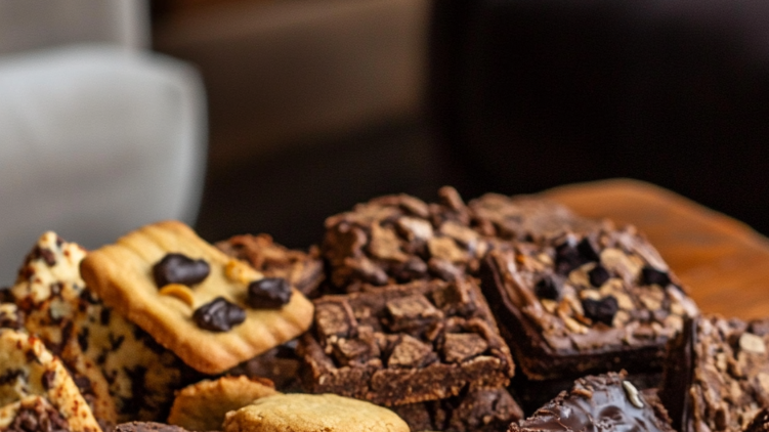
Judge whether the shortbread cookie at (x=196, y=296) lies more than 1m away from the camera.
No
